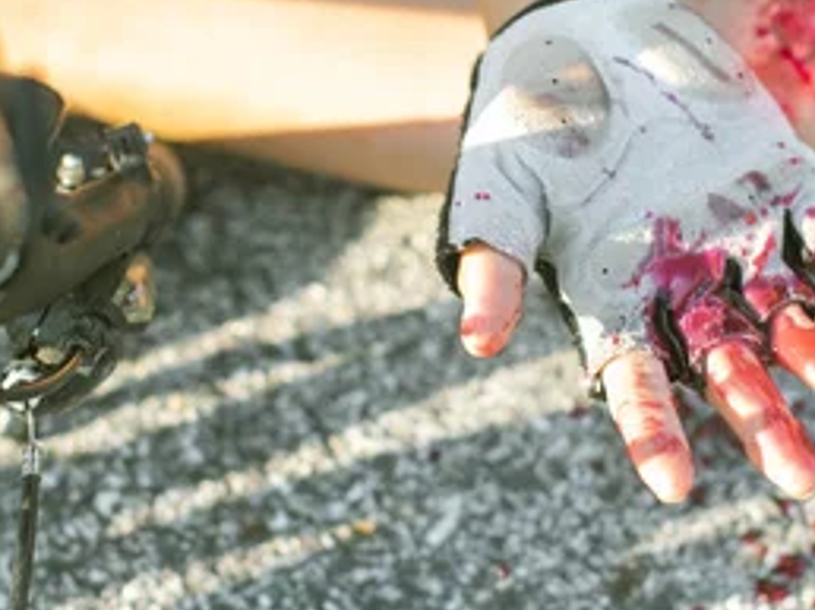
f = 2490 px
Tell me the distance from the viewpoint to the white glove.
737 mm

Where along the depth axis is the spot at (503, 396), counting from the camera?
832 mm

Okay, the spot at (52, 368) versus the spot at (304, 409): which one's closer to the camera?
the spot at (52, 368)

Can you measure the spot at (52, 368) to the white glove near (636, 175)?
180 mm

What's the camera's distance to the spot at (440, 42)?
846 mm

